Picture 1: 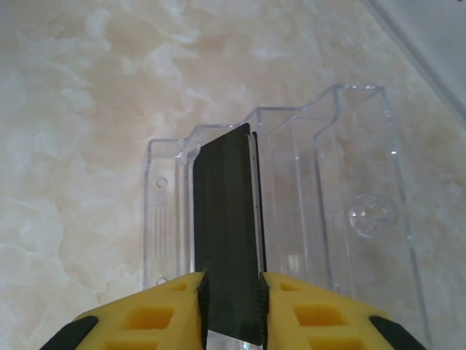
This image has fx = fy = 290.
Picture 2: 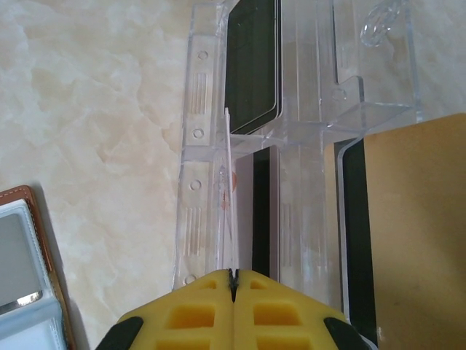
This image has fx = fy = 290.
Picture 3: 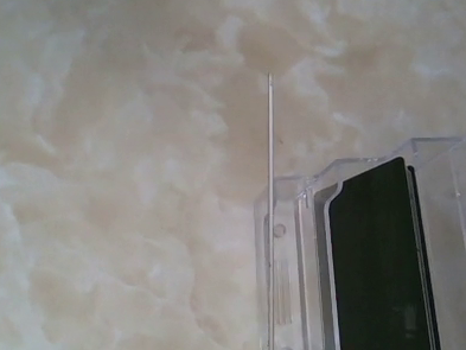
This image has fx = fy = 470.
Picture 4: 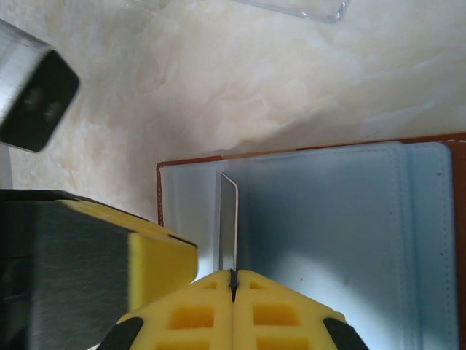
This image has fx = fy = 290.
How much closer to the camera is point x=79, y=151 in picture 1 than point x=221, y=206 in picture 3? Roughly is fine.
65 mm
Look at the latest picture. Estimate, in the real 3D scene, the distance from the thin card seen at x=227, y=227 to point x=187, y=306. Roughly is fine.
67 mm
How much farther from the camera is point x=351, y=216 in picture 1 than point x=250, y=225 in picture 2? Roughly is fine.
76 mm
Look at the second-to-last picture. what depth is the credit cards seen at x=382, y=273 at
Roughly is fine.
176 mm
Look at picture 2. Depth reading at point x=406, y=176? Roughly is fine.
104 mm
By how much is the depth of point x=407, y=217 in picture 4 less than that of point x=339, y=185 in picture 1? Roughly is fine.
130 mm
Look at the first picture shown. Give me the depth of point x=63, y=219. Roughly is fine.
168 mm
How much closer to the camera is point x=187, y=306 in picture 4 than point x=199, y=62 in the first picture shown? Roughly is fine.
141 mm
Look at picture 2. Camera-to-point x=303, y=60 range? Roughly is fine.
219 mm
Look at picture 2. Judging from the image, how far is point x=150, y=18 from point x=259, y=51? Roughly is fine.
119 mm
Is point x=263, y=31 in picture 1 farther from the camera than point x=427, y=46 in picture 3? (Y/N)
N
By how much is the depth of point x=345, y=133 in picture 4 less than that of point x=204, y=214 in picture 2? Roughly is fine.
88 mm
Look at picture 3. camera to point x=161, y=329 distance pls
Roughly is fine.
219 mm
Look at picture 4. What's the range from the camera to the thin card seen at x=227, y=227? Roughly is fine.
136 mm
